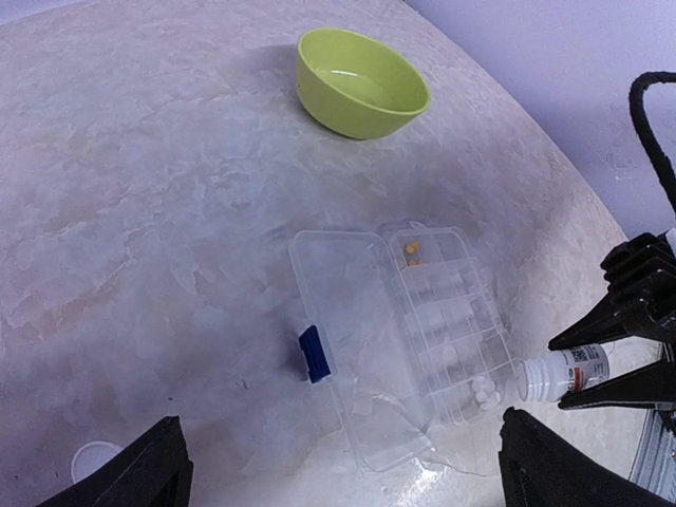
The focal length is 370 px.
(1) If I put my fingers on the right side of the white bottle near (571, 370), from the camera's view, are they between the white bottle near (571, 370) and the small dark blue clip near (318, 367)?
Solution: No.
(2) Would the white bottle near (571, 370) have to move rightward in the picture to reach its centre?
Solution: No.
